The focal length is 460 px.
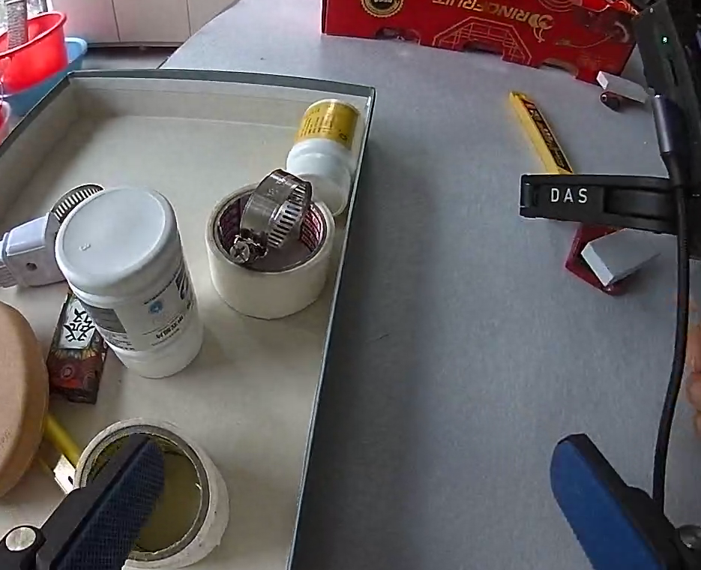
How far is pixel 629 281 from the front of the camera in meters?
0.230

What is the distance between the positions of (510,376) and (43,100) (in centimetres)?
30.7

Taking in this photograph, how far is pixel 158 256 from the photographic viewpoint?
12.1 centimetres

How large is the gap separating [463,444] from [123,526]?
0.426ft

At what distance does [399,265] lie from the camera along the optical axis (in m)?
0.219

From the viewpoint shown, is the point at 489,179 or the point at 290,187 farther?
the point at 489,179

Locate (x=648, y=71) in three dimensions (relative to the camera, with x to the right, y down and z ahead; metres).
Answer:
(0.115, -0.085, 0.139)

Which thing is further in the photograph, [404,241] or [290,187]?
[404,241]

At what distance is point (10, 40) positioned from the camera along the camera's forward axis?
980mm

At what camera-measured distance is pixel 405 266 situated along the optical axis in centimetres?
21.9

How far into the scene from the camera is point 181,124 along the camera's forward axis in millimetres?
263

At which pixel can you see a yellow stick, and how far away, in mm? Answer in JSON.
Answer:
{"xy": [58, 442], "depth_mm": 139}

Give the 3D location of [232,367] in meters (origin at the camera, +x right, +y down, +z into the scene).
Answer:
(-0.047, 0.032, 0.176)

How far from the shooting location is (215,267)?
0.173m

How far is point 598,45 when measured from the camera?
338mm

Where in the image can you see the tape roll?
[190,494]

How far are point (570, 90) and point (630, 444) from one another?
0.315 meters

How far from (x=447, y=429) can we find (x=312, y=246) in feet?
0.295

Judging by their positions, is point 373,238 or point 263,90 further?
point 263,90
